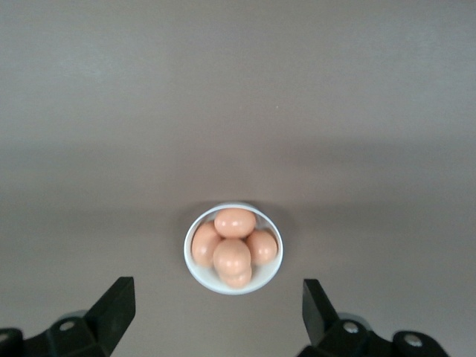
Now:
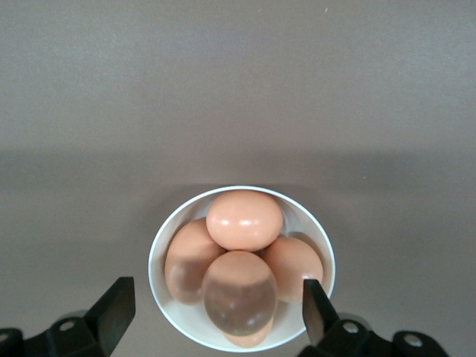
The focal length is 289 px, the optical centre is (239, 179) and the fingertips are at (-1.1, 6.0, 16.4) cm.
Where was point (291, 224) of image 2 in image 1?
[262, 223]
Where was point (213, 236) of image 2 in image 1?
[217, 231]
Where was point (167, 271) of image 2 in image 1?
[193, 249]
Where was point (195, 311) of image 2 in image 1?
[208, 270]
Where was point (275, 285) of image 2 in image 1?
[250, 255]
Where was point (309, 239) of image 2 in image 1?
[271, 232]
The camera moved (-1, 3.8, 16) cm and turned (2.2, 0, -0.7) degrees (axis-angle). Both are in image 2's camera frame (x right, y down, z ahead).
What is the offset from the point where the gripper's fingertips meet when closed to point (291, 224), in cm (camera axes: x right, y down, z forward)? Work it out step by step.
In image 1: (262, 223)
Lens distortion: small, but the parallax is too slight for a reliable depth
Estimated depth ≈ 20.8 cm
Right of the camera = (x - centre x) · depth / focal length = (291 - 239) · 20.8 / 289 = 3.7 cm
Down from the camera = (y - centre y) · depth / focal length = (224 - 179) · 20.8 / 289 = 3.2 cm
From the fingertips = (right, down, depth) - fingertips = (3.7, 3.2, 20.8) - (-1.1, 6.0, 16.4) = (4.8, -2.8, 4.4) cm
Between the fingers? no
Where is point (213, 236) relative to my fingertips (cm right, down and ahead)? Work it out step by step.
In image 1: (217, 231)
Lens distortion: small
Corrected for the turn = (217, 231) rotated by (-2.2, 0, 0.7) degrees = (216, 242)
Disparity in y = 242 - 236 = 6 px, too small to triangulate
Estimated depth ≈ 18.5 cm
Right of the camera = (x - centre x) · depth / focal length = (213 - 239) · 18.5 / 289 = -1.7 cm
Down from the camera = (y - centre y) · depth / focal length = (236 - 179) · 18.5 / 289 = 3.6 cm
From the fingertips = (right, down, depth) - fingertips = (-1.7, 3.6, 18.5) - (-1.1, 6.0, 16.4) = (-0.6, -2.4, 2.1) cm
Between the fingers? no
